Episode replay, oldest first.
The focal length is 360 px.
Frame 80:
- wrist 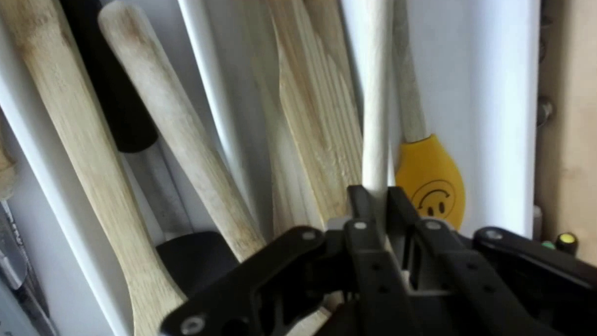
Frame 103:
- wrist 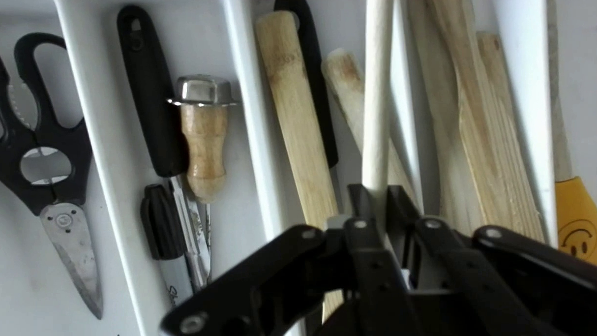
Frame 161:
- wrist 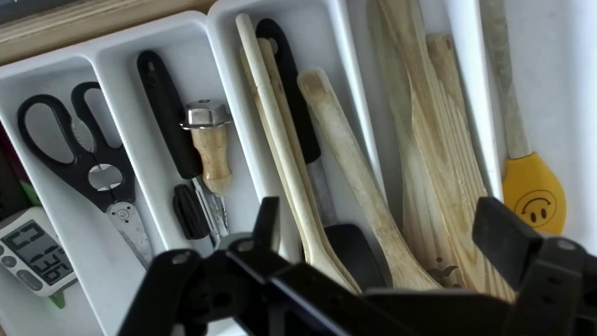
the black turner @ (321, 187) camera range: 34 cm
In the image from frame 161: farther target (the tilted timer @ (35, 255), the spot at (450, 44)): The tilted timer @ (35, 255)
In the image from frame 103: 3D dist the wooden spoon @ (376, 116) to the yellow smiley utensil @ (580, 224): 23 cm
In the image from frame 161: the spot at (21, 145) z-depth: 30 cm
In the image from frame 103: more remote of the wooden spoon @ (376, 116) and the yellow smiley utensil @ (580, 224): The yellow smiley utensil
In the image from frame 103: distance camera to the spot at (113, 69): 24 cm
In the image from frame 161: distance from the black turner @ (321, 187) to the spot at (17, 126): 26 cm
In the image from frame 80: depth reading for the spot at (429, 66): 25 cm
